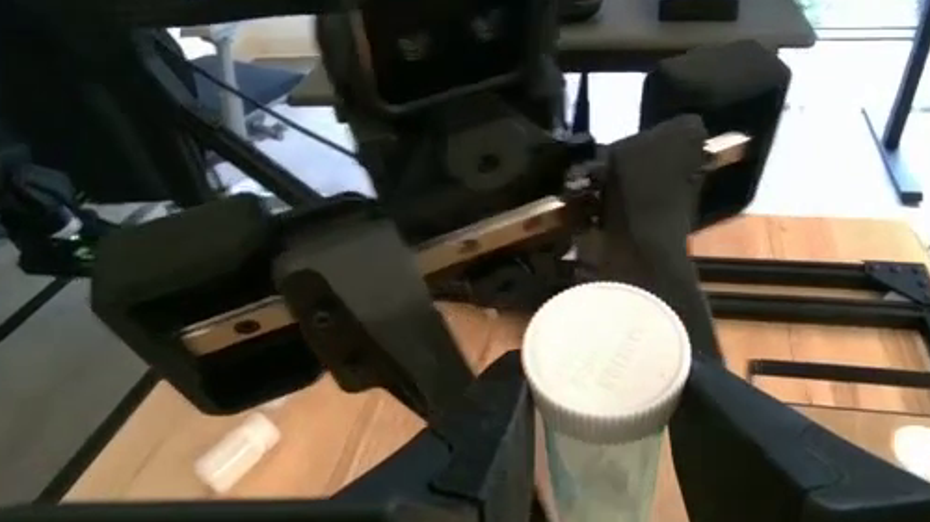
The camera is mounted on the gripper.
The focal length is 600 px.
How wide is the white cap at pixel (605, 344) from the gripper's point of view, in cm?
2.5

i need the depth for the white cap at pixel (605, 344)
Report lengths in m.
0.092

